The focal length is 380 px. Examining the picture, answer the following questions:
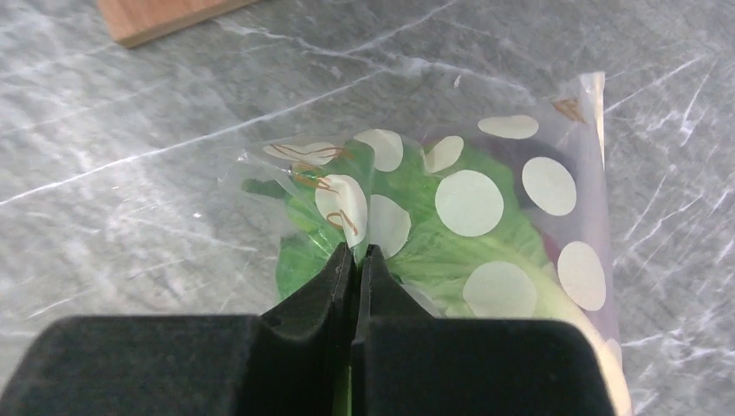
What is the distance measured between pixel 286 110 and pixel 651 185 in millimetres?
272

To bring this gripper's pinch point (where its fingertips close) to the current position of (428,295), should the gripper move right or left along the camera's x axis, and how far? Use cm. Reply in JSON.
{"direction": "right", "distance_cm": 2.7}

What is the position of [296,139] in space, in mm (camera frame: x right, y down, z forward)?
(-53, -46, 257)

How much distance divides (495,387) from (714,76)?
1.186ft

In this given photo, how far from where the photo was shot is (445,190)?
6.57 inches

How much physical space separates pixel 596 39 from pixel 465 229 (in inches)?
8.15

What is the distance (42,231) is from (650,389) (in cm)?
45.6

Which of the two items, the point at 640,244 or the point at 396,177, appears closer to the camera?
the point at 396,177

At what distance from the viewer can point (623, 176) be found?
27.5 centimetres

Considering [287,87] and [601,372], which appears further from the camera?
[287,87]

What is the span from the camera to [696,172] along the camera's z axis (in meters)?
0.279

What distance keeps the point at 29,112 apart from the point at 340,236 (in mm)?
247

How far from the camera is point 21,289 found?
0.251 m

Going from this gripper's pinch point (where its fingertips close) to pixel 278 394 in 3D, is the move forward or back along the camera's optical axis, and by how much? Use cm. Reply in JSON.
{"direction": "back", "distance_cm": 10.6}

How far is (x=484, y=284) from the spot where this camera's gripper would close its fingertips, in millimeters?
52

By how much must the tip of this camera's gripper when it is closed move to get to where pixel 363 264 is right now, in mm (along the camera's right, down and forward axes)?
(2, 0, -28)

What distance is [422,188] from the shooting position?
6.61 inches

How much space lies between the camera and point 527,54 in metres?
0.265

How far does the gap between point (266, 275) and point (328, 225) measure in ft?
0.442

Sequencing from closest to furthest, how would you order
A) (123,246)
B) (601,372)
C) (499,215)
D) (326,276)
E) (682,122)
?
(601,372) < (326,276) < (499,215) < (123,246) < (682,122)

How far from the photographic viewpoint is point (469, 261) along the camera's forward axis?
0.510ft

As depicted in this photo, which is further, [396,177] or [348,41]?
[348,41]

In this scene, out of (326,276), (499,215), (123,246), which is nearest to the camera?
(326,276)

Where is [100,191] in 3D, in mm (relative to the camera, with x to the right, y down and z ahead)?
(-184, -10, 251)

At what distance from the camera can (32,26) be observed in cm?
24.2

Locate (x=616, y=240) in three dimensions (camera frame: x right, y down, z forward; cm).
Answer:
(18.1, 2.6, 27.8)

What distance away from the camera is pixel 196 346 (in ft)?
0.105
